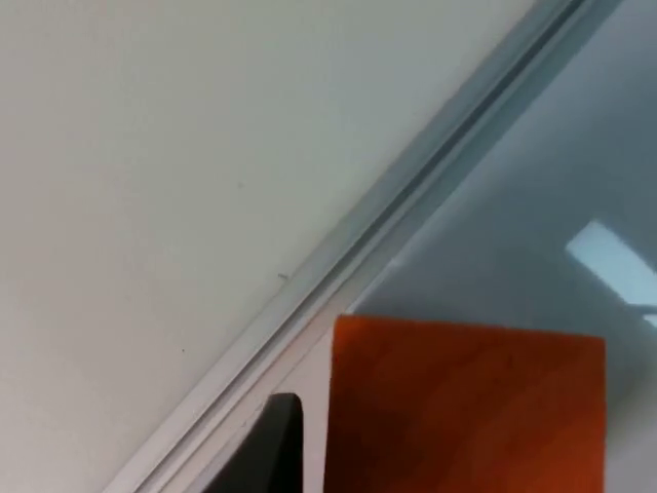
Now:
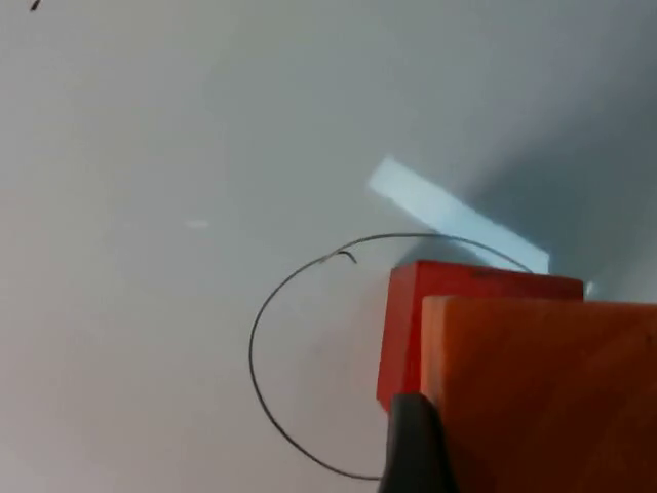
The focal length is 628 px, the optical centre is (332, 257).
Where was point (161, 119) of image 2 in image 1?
out of view
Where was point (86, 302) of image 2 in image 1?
out of view
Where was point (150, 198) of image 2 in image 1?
out of view
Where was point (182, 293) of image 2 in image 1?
out of view
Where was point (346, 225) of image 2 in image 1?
out of view
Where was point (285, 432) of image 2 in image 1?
out of view
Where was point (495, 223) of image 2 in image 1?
out of view
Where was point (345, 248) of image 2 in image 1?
out of view
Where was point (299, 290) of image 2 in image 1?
out of view
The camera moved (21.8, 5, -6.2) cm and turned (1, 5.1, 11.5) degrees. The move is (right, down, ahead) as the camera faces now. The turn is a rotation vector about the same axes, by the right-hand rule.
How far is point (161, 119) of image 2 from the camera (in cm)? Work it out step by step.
In image 1: out of view, so can't triangulate
Estimated depth ≈ 23.9 cm
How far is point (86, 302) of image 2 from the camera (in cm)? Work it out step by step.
In image 1: out of view, so can't triangulate
Estimated depth ≈ 23.3 cm
